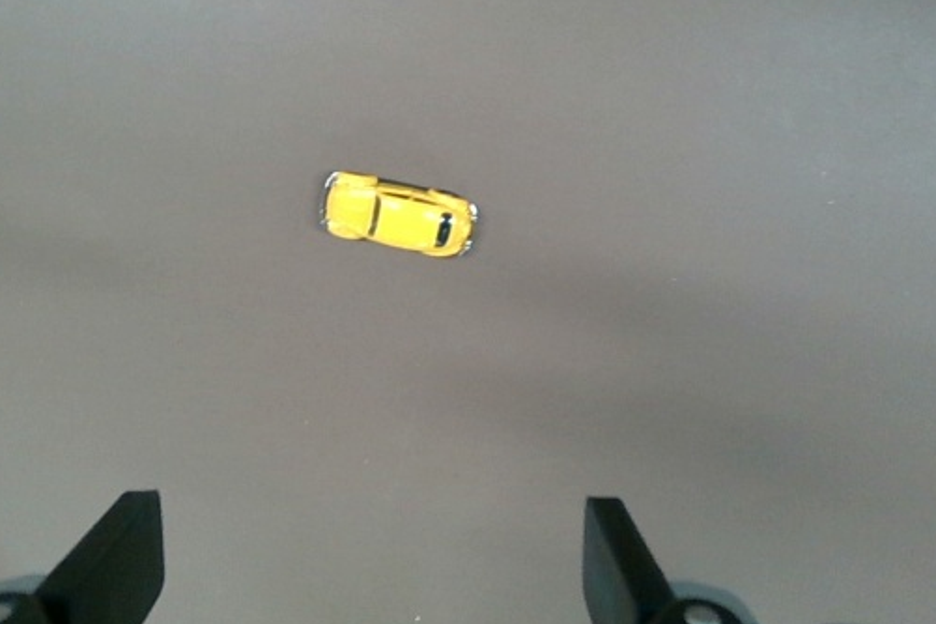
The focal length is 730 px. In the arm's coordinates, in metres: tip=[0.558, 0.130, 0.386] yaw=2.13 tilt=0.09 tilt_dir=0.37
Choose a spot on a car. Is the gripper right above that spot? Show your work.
Car: pixel (400, 217)
Where the gripper would land: (414, 231)
Error right in the picture ≈ -0.009 m
Error up in the picture ≈ 0.009 m
Picture right, in the arm's axes = (cos(yaw), sin(yaw)) = (cos(2.13), sin(2.13)) = (-0.531, 0.848)
Picture up, in the arm's axes = (-sin(yaw), cos(yaw)) = (-0.848, -0.531)
Move = error right · picture right + error up · picture up = -0.009 · (-0.531, 0.848) + 0.009 · (-0.848, -0.531) = (-0.003, -0.012) m
Target = tip + move = (0.558, 0.130) + (-0.003, -0.012) = (0.555, 0.118) m
Distance to move = √((-0.003)² + (-0.012)²) = 0.012 m
Lined up (within 0.02 m)? 0.012 < 0.02, so yes
